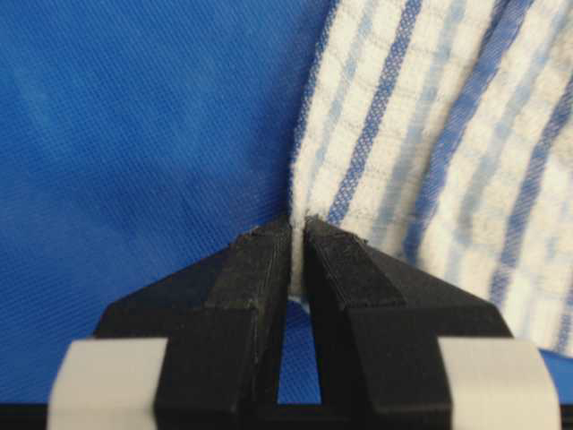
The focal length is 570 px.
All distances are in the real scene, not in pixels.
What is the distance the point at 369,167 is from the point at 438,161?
0.022 m

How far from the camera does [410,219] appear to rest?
0.591ft

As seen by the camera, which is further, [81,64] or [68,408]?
[81,64]

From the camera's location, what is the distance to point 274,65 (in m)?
0.175

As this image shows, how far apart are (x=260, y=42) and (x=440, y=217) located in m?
0.078

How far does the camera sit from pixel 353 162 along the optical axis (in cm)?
17.9

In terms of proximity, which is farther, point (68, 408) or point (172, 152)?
point (172, 152)

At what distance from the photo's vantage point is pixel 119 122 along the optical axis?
0.560ft

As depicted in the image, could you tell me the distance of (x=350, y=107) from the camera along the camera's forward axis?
179mm

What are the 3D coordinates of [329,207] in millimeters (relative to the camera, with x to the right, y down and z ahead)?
(17, -1, 177)

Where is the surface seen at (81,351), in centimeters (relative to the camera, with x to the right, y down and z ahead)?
(-2.4, 1.8, 7.1)

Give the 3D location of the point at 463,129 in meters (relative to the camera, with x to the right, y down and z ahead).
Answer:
(0.060, -0.026, 0.181)

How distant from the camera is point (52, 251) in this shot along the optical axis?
16.5 centimetres

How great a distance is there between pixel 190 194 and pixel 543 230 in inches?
4.43

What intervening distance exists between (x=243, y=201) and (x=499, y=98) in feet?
0.293

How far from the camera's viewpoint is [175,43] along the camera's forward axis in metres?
0.172

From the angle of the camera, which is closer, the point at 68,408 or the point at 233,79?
the point at 68,408

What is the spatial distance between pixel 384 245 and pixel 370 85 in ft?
0.168

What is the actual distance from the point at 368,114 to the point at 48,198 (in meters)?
0.101

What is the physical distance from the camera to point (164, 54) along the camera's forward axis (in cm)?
17.2

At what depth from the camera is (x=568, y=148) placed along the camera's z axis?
0.582 feet
